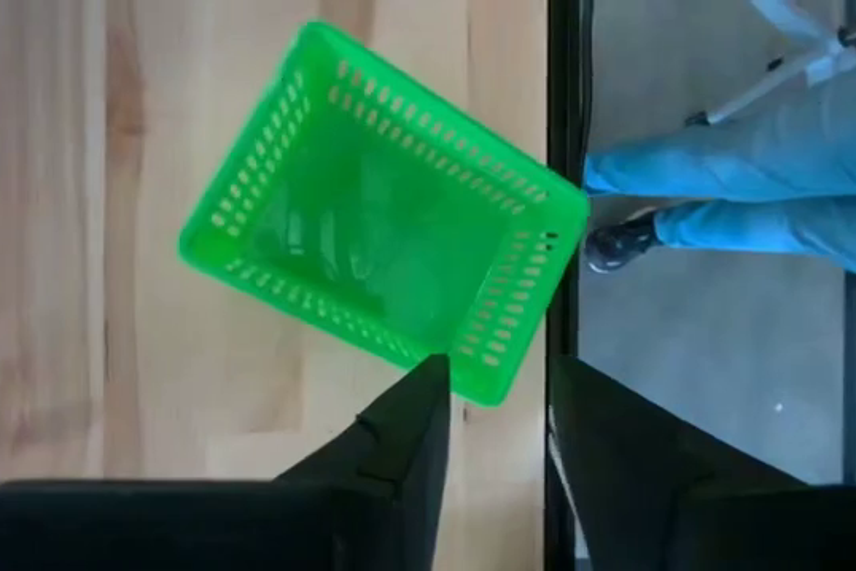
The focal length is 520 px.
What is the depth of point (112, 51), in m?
0.24
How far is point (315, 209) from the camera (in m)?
0.27
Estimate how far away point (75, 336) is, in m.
0.24
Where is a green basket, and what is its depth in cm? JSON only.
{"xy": [381, 220], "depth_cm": 28.7}
